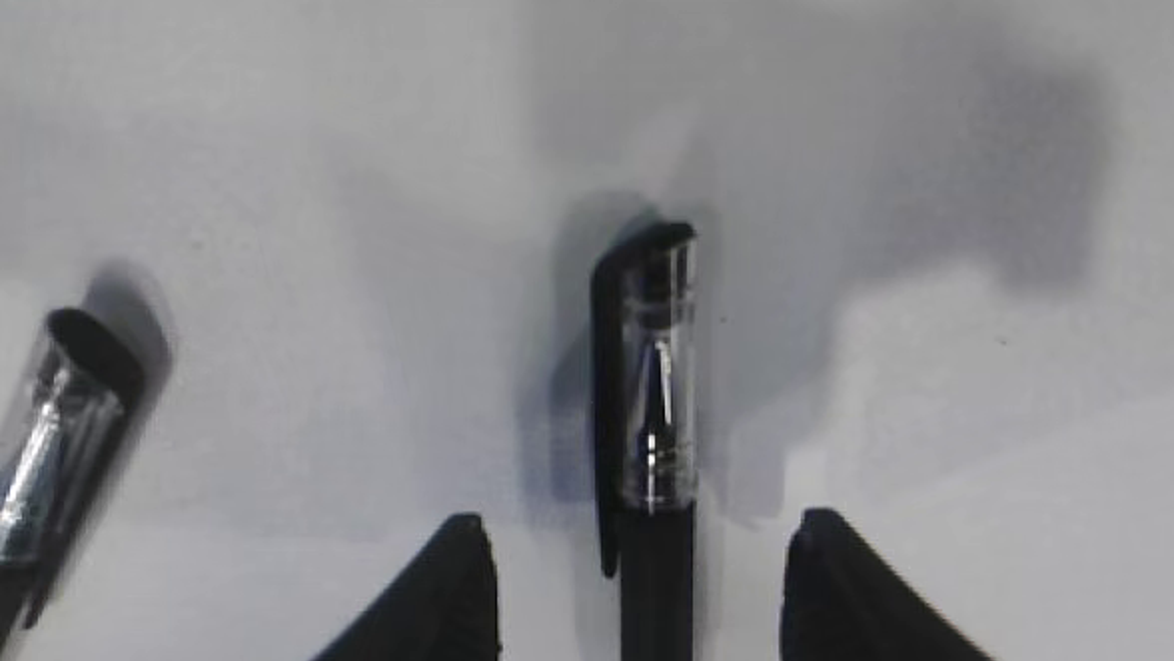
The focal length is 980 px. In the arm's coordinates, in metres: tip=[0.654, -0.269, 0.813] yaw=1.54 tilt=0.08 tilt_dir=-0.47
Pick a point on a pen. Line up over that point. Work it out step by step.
Pen: at (653, 474)
Spot straight below the gripper: (634, 498)
Gap right in the picture ≈ 0.003 m
Gap up in the picture ≈ 0.004 m
Picture right, in the arm's axes = (cos(yaw), sin(yaw)) = (cos(1.54), sin(1.54)) = (0.031, 1.000)
Picture up, in the arm's axes = (-sin(yaw), cos(yaw)) = (-1.000, 0.031)
Move = gap right × picture right + gap up × picture up = 0.003 × (0.031, 1.000) + 0.004 × (-1.000, 0.031) = (-0.004, 0.003) m
Goal = tip + move = (0.654, -0.269) + (-0.004, 0.003) = (0.650, -0.266) m
Length of the move = √((-0.004)² + 0.003²) = 0.005 m
Lined up to begin with (within 0.02 m)? 0.005 < 0.02, so yes
